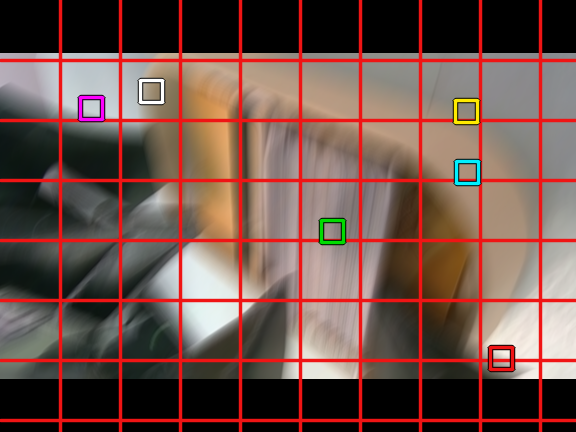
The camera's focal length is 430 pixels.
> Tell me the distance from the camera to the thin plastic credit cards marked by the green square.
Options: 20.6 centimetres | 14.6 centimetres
14.6 centimetres
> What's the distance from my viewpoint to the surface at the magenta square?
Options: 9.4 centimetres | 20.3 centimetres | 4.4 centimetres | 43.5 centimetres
43.5 centimetres
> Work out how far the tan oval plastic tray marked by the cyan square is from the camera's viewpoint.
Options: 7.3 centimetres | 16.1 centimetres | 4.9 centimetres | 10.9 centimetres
10.9 centimetres
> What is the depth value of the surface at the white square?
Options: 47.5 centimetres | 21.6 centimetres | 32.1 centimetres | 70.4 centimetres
21.6 centimetres
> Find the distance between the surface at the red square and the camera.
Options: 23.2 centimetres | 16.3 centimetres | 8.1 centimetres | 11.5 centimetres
16.3 centimetres
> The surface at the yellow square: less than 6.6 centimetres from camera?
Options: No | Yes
No
